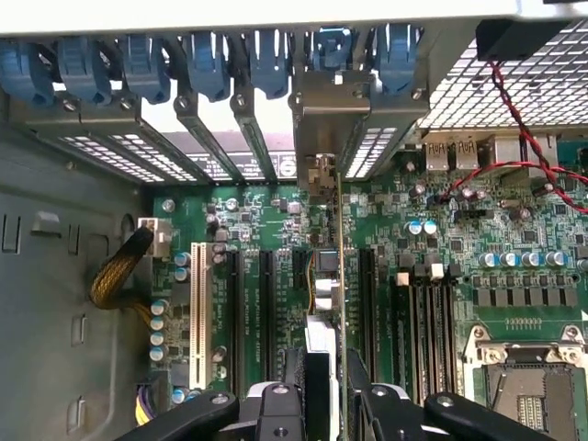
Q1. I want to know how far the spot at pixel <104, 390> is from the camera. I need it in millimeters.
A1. It's about 189mm away.

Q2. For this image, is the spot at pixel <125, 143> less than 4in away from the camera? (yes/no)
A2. no

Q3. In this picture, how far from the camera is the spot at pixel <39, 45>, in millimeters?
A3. Its depth is about 117mm.

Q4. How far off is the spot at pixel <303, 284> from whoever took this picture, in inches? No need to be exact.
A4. Looks like 9in.

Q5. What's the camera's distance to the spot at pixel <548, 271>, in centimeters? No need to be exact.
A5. Depth: 22cm.

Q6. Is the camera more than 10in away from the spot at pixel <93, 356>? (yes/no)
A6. no

